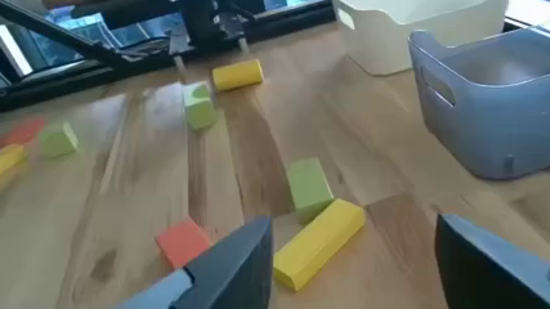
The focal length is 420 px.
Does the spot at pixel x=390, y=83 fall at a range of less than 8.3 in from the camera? Nope
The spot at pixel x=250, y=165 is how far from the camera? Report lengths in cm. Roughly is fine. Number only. 40
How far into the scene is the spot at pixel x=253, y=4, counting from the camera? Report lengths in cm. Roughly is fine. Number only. 111
